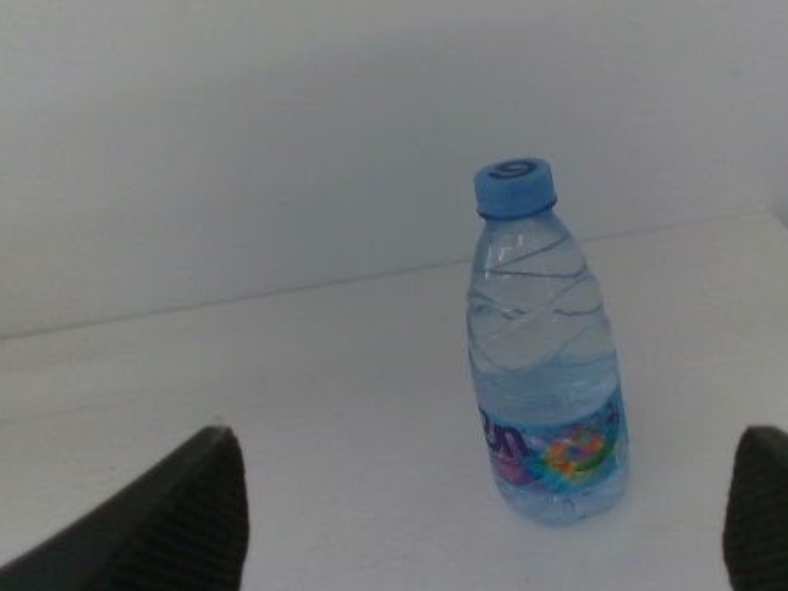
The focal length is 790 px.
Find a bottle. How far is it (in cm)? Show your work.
Location: (540, 336)
Opposite edges: (469, 355), (609, 329)
Span in pixels = √((609 − 469)² + (355 − 329)²) = 142 px
Actual span ≈ 6.2 cm
Depth = focal length × actual span / span in pixels = 790 × 6.2 / 142 = 34.5 cm
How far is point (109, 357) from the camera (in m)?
0.623
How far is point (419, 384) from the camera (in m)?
0.501
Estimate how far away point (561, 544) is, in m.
0.359
